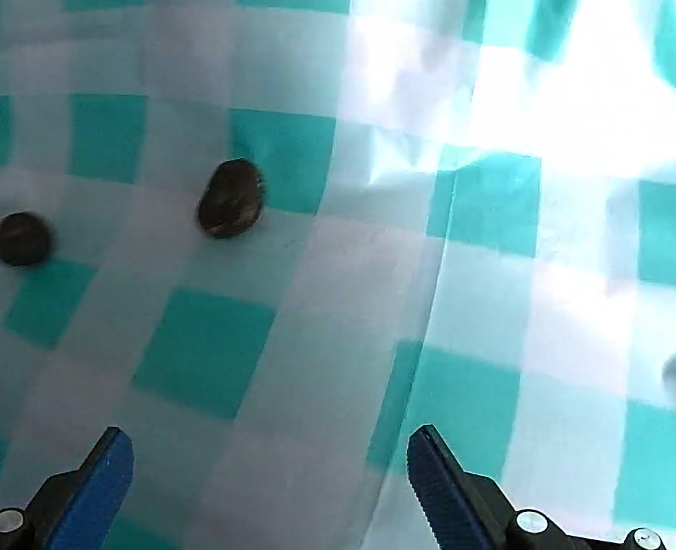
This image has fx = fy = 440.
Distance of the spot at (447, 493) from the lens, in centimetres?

8.0 centimetres.

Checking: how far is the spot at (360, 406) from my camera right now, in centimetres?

17.3 centimetres.

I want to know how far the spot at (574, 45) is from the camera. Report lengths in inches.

6.3 inches.

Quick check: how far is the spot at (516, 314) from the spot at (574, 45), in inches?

5.1 inches.

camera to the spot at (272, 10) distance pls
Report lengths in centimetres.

18.0 centimetres.

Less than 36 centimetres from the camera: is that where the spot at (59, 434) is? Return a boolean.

True

